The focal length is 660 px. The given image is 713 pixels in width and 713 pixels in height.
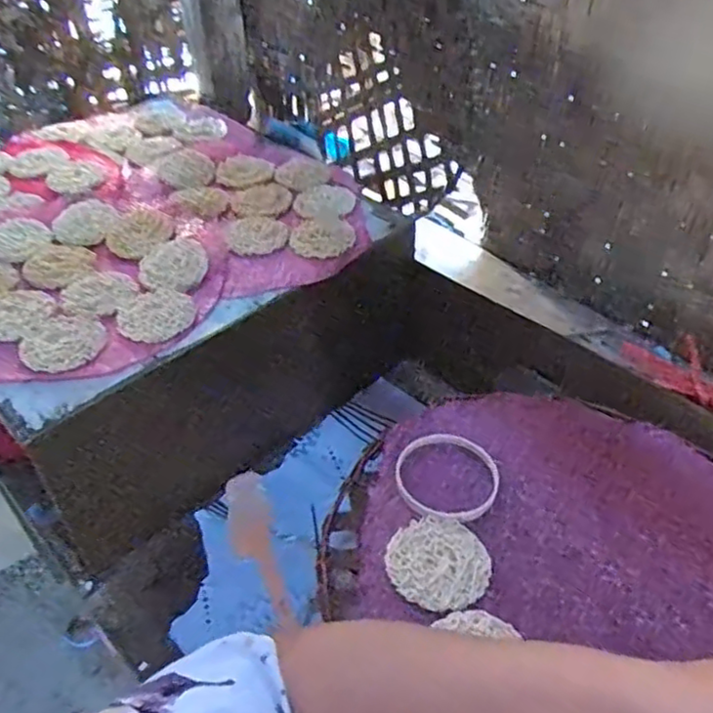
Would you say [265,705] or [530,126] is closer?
[265,705]

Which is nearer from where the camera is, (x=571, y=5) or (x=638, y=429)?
(x=638, y=429)

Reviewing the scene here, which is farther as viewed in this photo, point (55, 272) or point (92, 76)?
point (92, 76)

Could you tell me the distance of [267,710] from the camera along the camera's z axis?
12.51 inches

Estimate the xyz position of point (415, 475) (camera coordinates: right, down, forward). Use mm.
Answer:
(52, 105, 585)

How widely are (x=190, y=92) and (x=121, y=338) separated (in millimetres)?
848

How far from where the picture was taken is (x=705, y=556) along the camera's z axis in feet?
1.73

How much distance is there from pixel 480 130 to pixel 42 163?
1.999ft

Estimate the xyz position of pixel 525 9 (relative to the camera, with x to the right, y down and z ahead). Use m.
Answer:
(0.208, -0.426, 0.811)

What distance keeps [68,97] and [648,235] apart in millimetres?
1012

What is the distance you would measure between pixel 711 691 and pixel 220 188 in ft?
2.67

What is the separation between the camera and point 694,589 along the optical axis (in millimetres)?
508

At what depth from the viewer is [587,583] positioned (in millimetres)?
522

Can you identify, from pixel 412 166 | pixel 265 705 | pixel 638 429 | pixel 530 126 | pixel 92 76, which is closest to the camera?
pixel 265 705

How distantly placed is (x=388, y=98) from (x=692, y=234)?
496mm

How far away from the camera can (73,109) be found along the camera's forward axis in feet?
4.05

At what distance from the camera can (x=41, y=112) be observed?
114.3 cm

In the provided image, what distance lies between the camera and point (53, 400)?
63.9cm

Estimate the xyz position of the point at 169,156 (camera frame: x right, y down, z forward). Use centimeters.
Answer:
(-27.1, -28.9, 95.8)

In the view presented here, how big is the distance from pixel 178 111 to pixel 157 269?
1.339ft

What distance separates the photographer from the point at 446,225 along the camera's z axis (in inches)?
45.37

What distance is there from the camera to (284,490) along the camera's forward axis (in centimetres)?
84.0

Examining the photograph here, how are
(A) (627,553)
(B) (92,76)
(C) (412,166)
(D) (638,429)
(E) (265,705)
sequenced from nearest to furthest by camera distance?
(E) (265,705), (A) (627,553), (D) (638,429), (C) (412,166), (B) (92,76)
